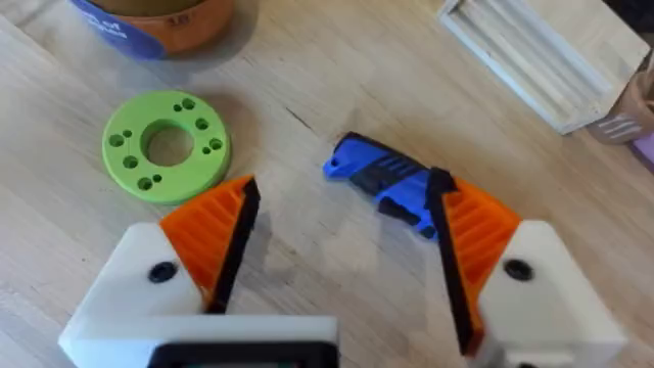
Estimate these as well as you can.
Operator: Can you measure pixel (x=548, y=132) to pixel (x=250, y=140)? (Unit: centimetres) Leave out the unit.
Robot: 31.5
Operator: How far is pixel (x=250, y=140) from where the picture was taken? (Unit: centimetres) Leave out the unit.
Robot: 32.3
Operator: Find the distance between pixel (x=520, y=148) and the camera. (Unit: centimetres) Leave out the unit.
Robot: 38.9
Operator: Depth of pixel (x=67, y=24) from the viewer? (Unit: centimetres) Leave out the unit.
Robot: 31.5
Operator: What's the depth to pixel (x=284, y=85)? (Unit: centimetres) Leave out the unit.
Robot: 34.7
